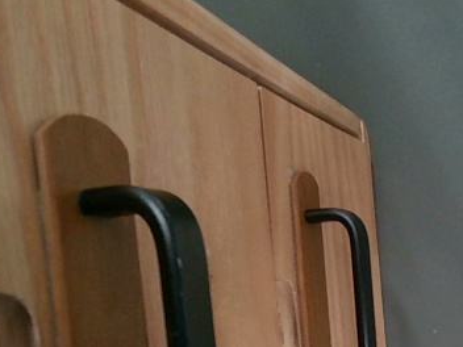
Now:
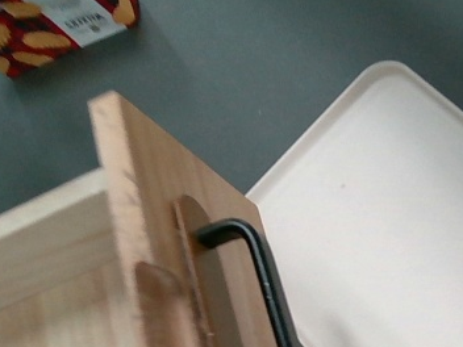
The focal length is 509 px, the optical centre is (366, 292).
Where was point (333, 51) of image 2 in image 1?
out of view
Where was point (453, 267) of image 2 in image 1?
out of view
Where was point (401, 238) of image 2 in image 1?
out of view
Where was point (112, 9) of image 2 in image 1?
out of view
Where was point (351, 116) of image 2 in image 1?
out of view
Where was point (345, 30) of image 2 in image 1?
out of view
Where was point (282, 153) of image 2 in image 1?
out of view
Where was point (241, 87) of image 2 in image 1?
out of view
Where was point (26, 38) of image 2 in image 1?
out of view
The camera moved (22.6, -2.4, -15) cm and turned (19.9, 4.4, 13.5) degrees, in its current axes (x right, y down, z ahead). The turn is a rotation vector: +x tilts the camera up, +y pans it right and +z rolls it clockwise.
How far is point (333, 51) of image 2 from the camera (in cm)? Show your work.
In image 1: out of view, so can't triangulate
Depth ≈ 55.5 cm
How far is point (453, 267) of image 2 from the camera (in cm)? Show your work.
In image 1: out of view, so can't triangulate
Depth ≈ 47.8 cm
